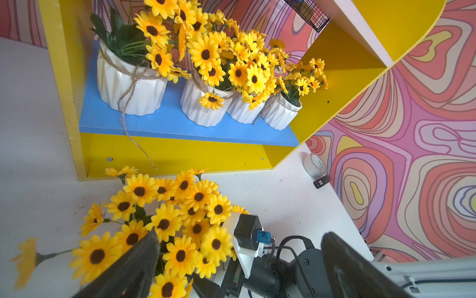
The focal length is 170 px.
Straight-line distance, gripper fingertips to the dangling twine at (136, 77), in millimetres? Answer in JSON.
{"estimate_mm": 228}
Straight-line distance, gripper fingertips to the white ribbed sunflower pot at (280, 111), in millimetres? Answer in JSON.
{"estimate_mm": 381}
Straight-line distance, gripper fingertips to the blue board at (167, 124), in millimetres? Answer in JSON.
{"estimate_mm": 242}
